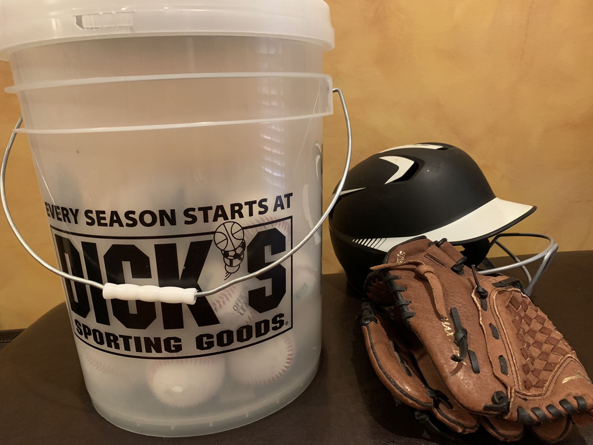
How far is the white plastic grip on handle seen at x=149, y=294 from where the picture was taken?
~17.1 inches
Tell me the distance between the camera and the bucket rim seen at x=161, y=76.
~15.5 inches
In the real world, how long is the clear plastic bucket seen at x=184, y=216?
~14.3 inches
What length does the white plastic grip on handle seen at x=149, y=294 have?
~3.2 inches
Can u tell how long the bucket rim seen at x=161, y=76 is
~10.4 inches
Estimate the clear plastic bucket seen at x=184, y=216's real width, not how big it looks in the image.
~9.7 inches
